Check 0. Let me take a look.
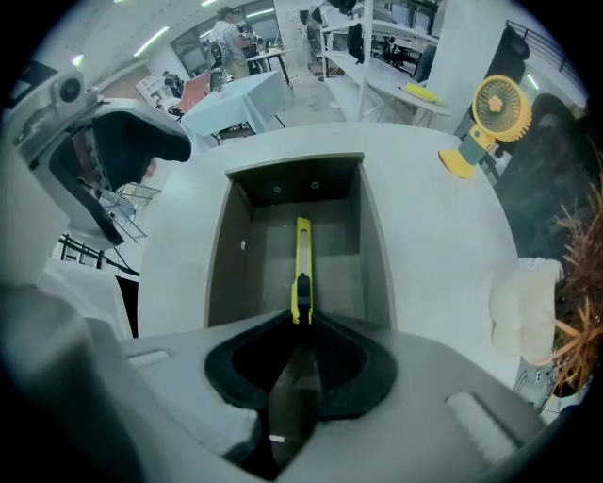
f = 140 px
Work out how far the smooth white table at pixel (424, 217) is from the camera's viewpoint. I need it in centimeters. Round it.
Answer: 13 cm
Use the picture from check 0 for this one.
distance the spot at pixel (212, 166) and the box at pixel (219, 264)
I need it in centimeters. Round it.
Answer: 20 cm
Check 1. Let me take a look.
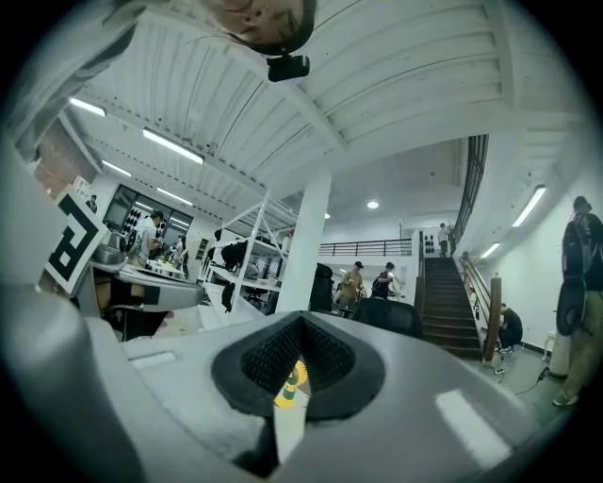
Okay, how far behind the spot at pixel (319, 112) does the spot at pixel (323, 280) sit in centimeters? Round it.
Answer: 58 cm
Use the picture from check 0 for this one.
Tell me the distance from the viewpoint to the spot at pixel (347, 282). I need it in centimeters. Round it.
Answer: 11 cm
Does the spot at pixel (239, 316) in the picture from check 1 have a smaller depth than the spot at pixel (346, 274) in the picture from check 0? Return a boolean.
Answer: false
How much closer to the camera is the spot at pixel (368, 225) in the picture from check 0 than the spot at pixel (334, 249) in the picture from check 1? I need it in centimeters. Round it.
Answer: 737 cm
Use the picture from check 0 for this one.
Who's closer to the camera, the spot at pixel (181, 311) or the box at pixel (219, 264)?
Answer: the box at pixel (219, 264)
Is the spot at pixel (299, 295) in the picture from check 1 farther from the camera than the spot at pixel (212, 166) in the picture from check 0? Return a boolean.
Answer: true
